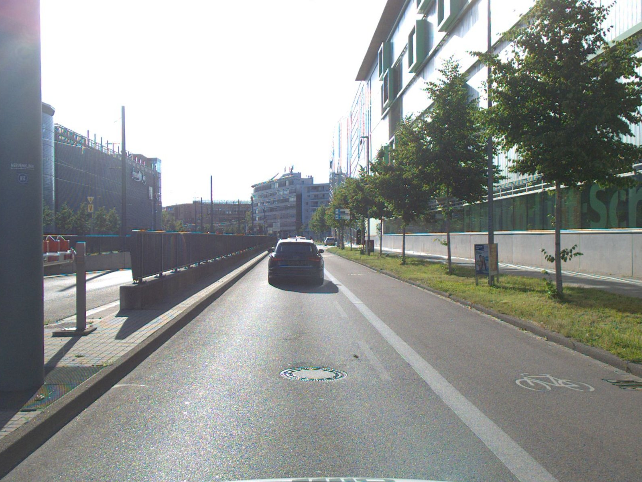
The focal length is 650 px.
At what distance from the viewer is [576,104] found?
13039 mm

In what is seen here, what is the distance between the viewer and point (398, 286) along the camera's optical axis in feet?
63.9

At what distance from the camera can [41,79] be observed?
6187mm

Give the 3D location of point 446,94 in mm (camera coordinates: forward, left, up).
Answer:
(23550, -4549, 5045)

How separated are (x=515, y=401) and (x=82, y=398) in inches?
156

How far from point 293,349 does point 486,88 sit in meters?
8.03

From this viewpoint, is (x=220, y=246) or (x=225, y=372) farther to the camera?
(x=220, y=246)

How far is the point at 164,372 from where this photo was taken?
7.27m

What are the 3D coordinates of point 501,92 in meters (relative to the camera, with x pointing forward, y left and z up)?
(13.96, -3.87, 3.04)

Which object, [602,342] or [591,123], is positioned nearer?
[602,342]

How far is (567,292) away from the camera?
1540 centimetres

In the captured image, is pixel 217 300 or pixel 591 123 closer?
pixel 591 123

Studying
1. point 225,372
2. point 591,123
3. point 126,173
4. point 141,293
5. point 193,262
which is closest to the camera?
point 225,372

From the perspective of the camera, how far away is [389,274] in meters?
26.3

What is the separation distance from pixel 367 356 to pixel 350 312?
15.3 ft

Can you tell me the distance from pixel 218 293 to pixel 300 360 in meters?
8.49

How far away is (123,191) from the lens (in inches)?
1717

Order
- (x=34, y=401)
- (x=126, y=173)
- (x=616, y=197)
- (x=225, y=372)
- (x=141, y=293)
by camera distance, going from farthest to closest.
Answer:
(x=126, y=173)
(x=616, y=197)
(x=141, y=293)
(x=225, y=372)
(x=34, y=401)

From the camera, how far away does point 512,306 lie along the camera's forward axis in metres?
13.4

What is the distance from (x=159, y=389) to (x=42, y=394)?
4.04 ft

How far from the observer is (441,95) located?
24.1 m

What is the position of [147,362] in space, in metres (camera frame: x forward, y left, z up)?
(7.88, 2.11, -1.41)

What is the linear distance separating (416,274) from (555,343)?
44.5 ft
